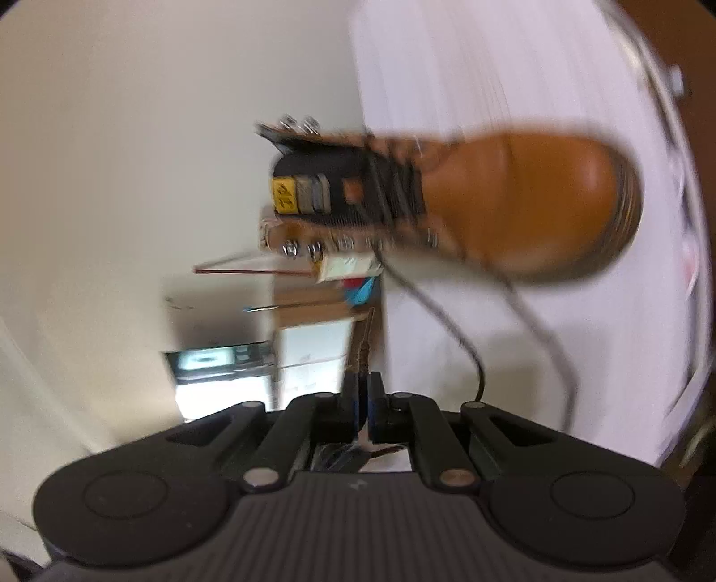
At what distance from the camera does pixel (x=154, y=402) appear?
253.9 centimetres
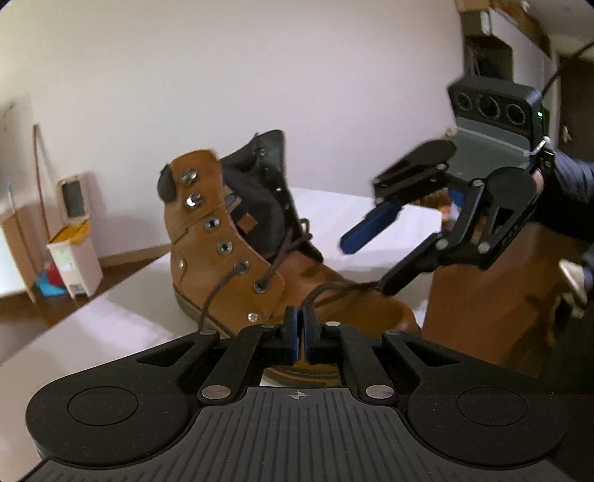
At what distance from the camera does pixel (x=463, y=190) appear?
19.9 centimetres
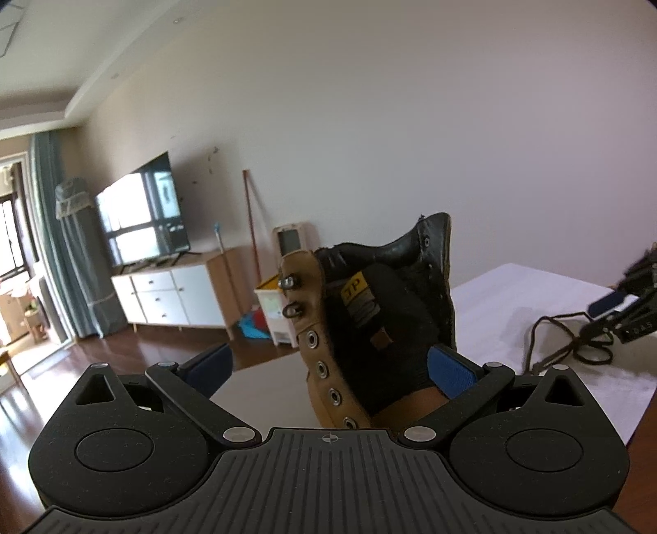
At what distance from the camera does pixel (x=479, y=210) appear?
151.6 centimetres
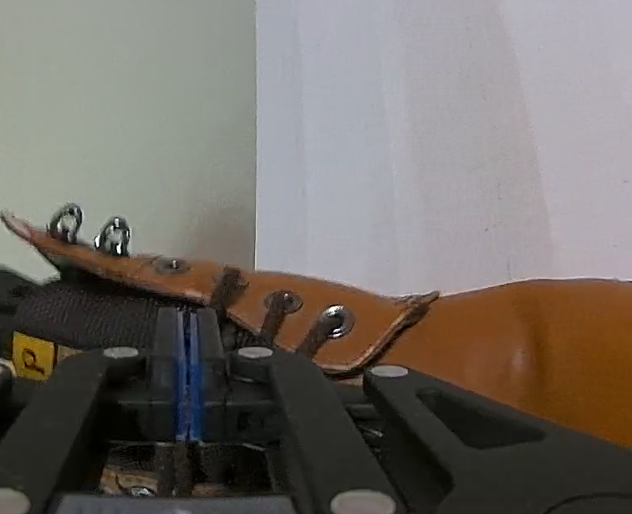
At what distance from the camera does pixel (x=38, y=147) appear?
157.2 centimetres
